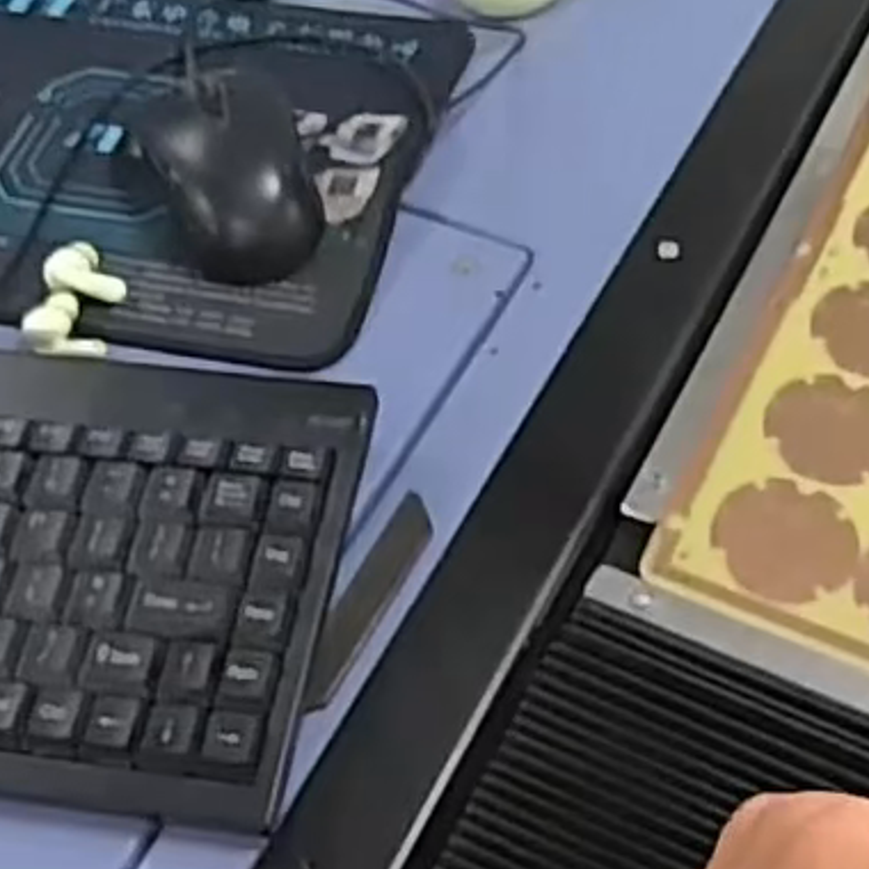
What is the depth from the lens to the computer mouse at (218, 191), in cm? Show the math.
Edge pixels: (188, 72), (282, 281)
Actual size across the line of sight ≈ 8.8 cm
Size in pixels = √((282 - 188)² + (281 - 72)²) = 229 px
Focal length ≈ 1340 px
Distance = focal length · actual size / size in pixels = 1340 · 8.8 / 229 = 51.5 cm
